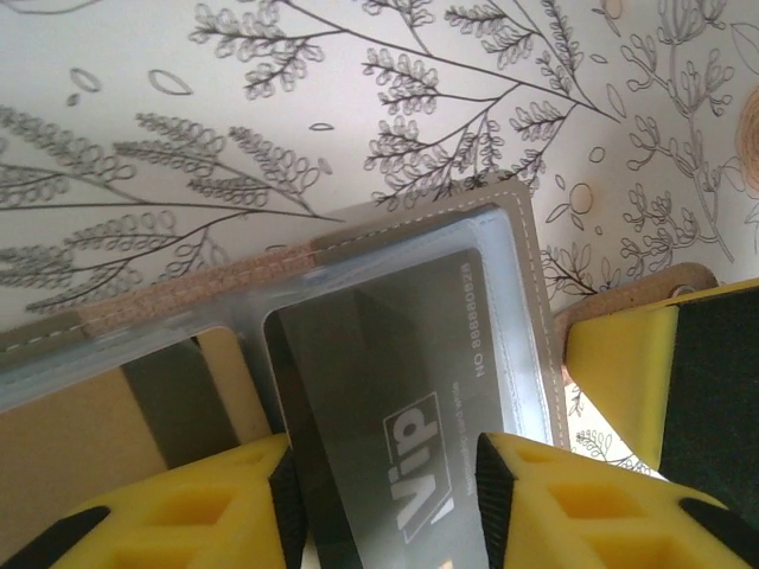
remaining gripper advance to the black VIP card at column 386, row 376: 0.006 m
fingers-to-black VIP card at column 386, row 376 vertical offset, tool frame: up: 0.015 m
